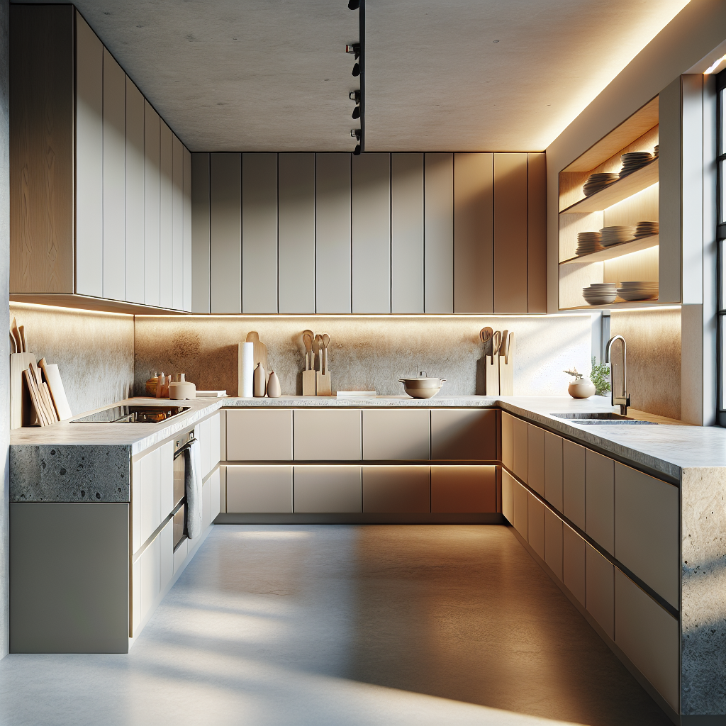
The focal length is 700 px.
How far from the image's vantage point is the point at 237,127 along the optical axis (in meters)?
4.70

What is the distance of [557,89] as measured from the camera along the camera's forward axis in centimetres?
399

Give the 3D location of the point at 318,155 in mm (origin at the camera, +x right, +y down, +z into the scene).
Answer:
(-336, -1573, 5305)

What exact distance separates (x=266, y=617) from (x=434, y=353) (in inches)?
115

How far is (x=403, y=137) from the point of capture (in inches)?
193

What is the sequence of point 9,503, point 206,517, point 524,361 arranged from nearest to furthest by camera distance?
point 9,503, point 206,517, point 524,361

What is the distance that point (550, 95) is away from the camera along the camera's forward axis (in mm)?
4086

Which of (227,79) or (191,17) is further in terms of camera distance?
(227,79)

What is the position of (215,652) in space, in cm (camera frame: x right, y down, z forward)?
(-62, 121, 293)

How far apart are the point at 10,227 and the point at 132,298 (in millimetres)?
854

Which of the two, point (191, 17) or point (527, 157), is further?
point (527, 157)

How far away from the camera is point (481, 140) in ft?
16.4

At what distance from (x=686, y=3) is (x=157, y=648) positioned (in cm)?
354

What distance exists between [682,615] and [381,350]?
12.2 ft

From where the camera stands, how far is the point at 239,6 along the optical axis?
300cm

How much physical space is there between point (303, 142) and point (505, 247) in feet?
5.55

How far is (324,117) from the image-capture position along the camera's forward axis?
4.48m

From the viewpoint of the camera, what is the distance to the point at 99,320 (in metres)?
4.73

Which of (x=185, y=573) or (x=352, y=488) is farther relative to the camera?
(x=352, y=488)

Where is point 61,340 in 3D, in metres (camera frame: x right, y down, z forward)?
(-1.73, -0.13, 4.02)

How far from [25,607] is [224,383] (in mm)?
2959

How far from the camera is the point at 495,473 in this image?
16.6ft

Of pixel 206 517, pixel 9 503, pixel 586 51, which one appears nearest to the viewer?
pixel 9 503
